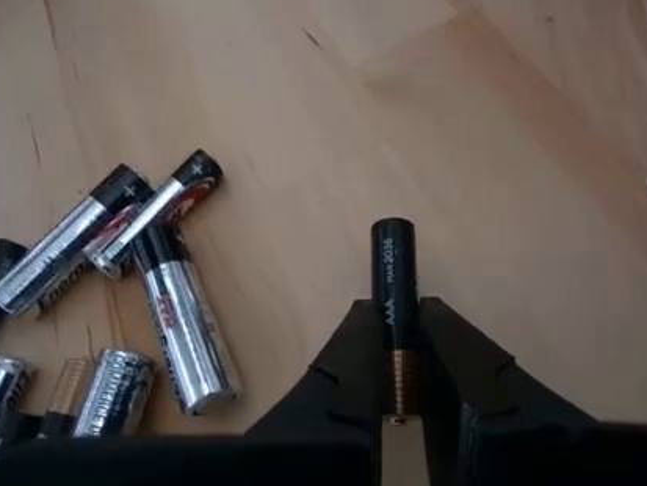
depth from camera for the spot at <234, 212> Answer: Estimated at 145 millimeters.
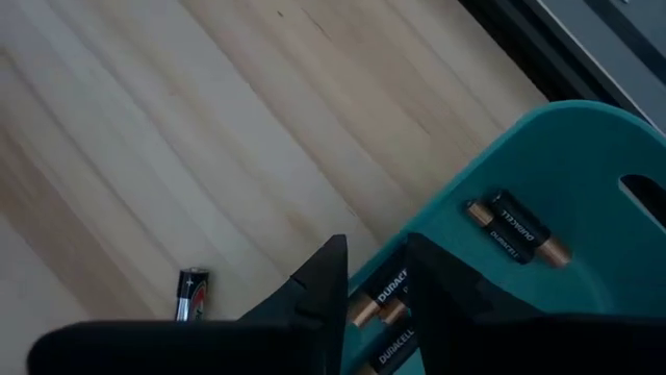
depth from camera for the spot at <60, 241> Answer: Estimated at 177 millimeters.
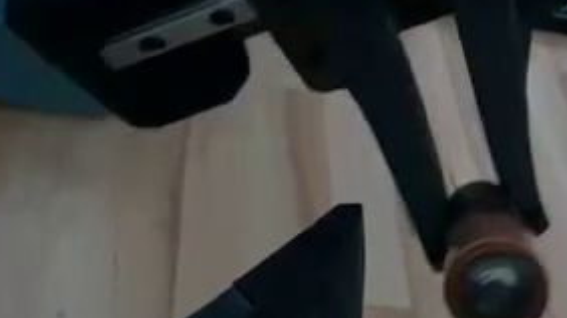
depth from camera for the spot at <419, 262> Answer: Estimated at 407 millimeters.
